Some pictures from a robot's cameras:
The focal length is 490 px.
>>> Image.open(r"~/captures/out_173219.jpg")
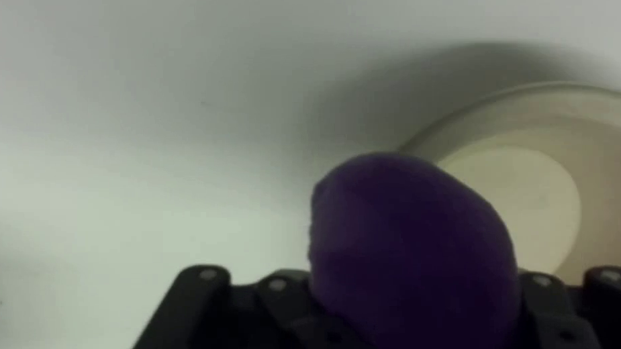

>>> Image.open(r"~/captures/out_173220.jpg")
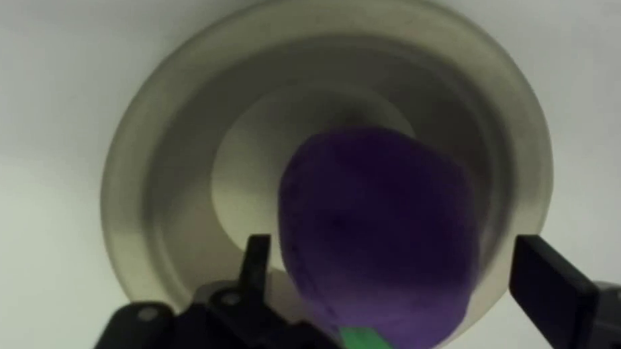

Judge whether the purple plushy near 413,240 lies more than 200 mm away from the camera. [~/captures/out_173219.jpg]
nope
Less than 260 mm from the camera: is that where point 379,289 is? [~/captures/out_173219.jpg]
yep
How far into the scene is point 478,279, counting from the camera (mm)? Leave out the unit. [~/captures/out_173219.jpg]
117
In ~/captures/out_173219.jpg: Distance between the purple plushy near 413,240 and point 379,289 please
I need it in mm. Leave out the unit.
15
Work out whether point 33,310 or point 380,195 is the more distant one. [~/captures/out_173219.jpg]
point 33,310
